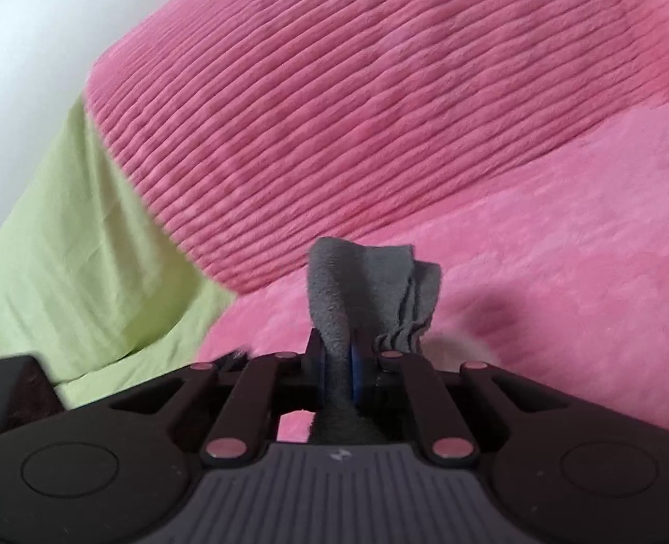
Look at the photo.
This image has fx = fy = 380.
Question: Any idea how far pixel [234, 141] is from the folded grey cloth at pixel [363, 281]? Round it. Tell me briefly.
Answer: ~33 cm

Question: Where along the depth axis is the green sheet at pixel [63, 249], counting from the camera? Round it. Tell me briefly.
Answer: Roughly 62 cm.

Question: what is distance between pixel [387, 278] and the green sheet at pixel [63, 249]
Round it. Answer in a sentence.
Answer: I'd say 72 cm.

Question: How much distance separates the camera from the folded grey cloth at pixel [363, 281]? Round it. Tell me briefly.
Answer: 17 cm or so.

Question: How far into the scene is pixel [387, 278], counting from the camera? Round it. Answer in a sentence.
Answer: It's 17 cm away.

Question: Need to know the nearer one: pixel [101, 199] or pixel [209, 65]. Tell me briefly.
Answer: Pixel [209, 65], by the look of it.

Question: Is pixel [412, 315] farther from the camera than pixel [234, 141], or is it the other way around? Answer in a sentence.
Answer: Pixel [234, 141] lies farther out.

